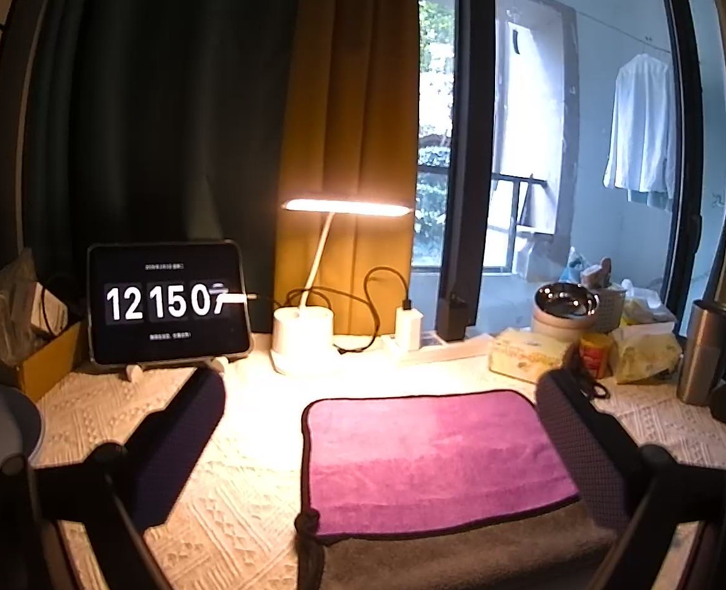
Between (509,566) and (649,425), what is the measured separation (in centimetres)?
32.7

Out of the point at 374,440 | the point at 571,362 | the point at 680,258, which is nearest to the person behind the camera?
the point at 374,440

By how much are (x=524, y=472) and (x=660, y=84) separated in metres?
2.037

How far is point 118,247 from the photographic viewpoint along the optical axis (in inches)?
19.28

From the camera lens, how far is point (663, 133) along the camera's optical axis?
4.405 feet

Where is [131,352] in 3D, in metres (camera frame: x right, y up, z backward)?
(-0.330, -0.087, -0.474)

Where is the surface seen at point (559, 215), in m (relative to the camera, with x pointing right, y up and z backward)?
(1.282, 0.502, -2.240)

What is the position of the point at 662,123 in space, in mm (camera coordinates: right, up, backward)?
(1490, 819, -1335)

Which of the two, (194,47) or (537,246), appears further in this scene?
(537,246)

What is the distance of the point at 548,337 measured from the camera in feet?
1.878

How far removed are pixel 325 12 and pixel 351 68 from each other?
0.103 m

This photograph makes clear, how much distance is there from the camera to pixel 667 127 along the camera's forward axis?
130.7 centimetres

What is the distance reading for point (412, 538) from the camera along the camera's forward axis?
26.3 cm

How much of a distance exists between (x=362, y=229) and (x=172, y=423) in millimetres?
552

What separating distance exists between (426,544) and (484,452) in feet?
0.491

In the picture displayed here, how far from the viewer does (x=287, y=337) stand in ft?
1.883

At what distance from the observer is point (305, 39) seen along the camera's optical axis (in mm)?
495

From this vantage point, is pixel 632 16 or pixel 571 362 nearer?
pixel 571 362

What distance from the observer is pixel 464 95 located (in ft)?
2.260

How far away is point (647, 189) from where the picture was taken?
1508mm

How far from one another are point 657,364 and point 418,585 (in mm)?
501

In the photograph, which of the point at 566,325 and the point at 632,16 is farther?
the point at 632,16

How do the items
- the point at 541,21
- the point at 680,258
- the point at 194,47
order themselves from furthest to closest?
1. the point at 541,21
2. the point at 680,258
3. the point at 194,47
